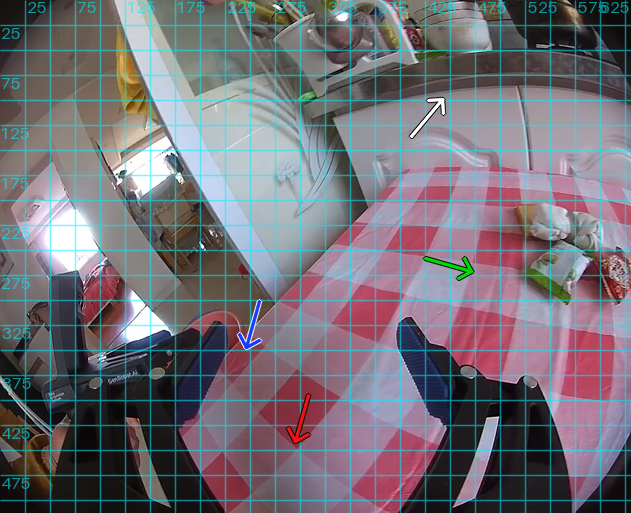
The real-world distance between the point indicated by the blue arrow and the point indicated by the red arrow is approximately 13.3 cm.
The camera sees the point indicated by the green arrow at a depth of 19.9 cm.
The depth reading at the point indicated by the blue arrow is 26.0 cm.
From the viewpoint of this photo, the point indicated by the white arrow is 30.2 cm away.
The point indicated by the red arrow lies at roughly 15.0 cm from the camera.
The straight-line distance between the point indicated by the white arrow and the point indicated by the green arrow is 30.8 cm.
